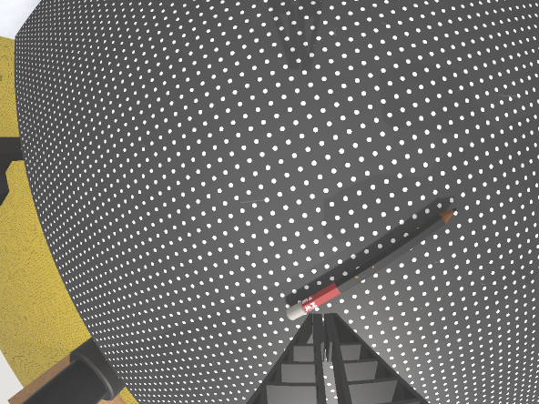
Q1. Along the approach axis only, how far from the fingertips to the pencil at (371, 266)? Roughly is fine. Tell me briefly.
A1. Around 3 inches forward.

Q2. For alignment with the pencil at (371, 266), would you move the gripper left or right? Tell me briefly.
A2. Confirmed: right.

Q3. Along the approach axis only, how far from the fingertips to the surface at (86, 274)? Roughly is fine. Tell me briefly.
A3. 5 inches forward.

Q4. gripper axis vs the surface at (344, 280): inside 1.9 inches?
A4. Yes.

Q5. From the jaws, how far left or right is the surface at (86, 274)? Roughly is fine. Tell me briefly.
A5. My estimate is 10 inches to the left.

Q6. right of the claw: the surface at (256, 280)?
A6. No.

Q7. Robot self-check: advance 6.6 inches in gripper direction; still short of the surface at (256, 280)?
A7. No.

